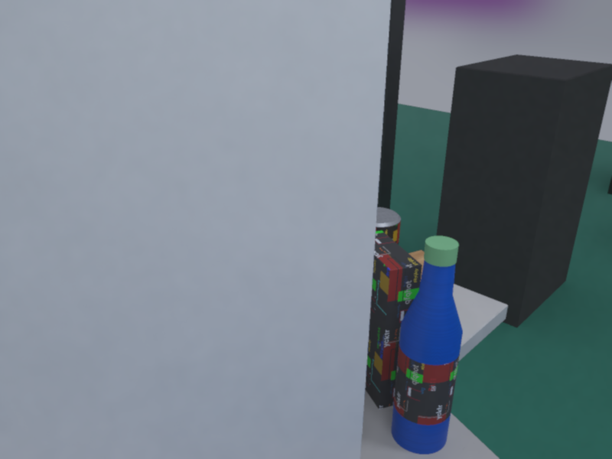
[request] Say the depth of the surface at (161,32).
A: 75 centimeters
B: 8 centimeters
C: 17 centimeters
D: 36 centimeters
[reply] D
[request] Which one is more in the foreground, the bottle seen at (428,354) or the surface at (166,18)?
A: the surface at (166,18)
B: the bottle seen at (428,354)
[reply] A
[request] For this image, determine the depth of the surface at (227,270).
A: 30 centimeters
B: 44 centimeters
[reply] B
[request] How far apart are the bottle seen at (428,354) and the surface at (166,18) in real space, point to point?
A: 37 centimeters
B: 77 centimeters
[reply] A
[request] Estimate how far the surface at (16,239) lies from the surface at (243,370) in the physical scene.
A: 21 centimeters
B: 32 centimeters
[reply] A
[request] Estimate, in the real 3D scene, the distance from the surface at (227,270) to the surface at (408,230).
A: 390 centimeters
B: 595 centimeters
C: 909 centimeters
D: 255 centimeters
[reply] D
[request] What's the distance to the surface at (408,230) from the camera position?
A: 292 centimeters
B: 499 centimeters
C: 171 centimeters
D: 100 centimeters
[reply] A
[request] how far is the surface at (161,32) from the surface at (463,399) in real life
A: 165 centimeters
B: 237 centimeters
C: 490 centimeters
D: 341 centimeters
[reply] A
